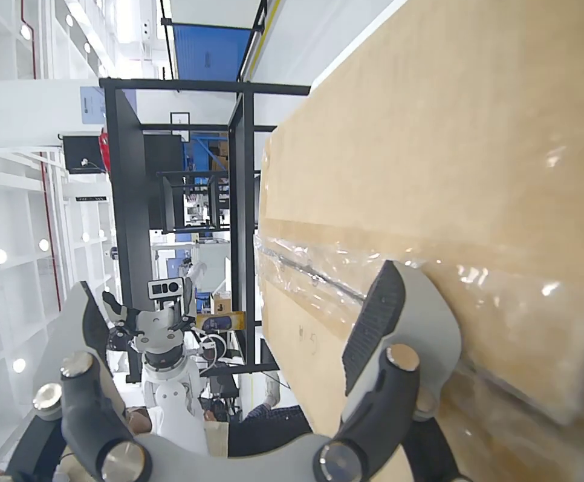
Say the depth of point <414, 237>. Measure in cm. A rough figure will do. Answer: around 10 cm
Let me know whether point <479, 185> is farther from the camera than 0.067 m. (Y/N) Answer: Y
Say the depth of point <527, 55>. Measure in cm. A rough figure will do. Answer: around 8 cm
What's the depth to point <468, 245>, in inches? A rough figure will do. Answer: around 3 in
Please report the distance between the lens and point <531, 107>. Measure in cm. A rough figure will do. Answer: around 8 cm
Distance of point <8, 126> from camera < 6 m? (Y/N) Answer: Y
